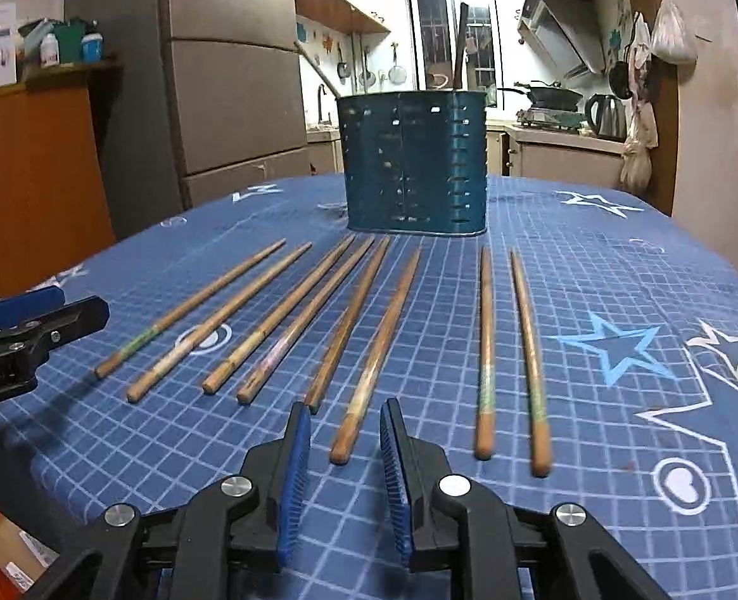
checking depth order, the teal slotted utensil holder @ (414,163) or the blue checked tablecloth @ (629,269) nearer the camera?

The blue checked tablecloth.

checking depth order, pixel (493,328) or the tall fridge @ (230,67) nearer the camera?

Pixel (493,328).

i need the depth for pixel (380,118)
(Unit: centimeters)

Estimated at 34.0 cm.

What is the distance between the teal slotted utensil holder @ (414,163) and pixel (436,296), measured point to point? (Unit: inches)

approx 6.3 in

